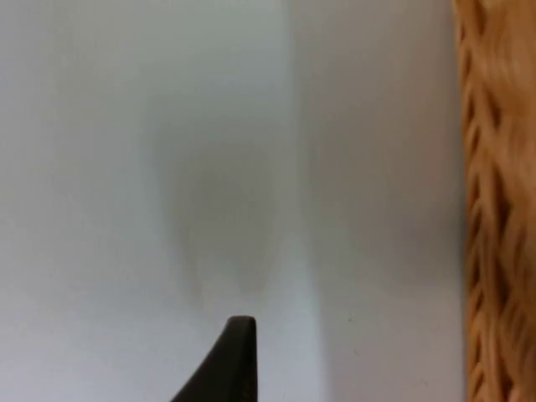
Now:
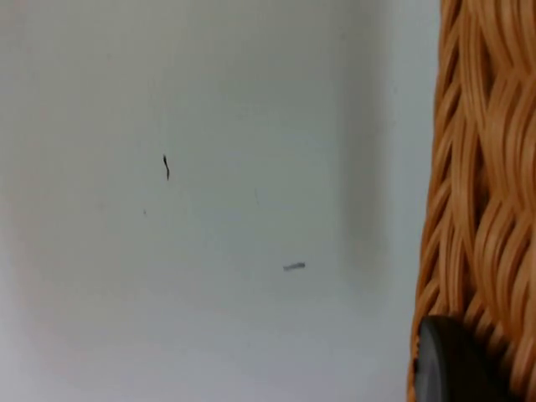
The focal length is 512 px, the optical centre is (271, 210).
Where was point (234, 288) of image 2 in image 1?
out of view
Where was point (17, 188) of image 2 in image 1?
out of view
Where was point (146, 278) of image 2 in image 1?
out of view
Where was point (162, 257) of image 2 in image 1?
out of view
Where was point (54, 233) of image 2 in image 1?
out of view
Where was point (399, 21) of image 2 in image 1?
out of view
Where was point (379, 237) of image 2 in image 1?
out of view
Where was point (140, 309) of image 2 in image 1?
out of view
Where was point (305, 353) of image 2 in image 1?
out of view
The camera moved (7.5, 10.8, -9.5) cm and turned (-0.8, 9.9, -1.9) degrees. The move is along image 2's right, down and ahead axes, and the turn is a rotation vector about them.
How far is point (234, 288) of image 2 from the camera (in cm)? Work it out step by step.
In image 1: out of view, so can't triangulate
Estimated depth: about 30.2 cm
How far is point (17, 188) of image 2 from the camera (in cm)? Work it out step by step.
In image 1: out of view, so can't triangulate
Estimated depth: about 24.6 cm
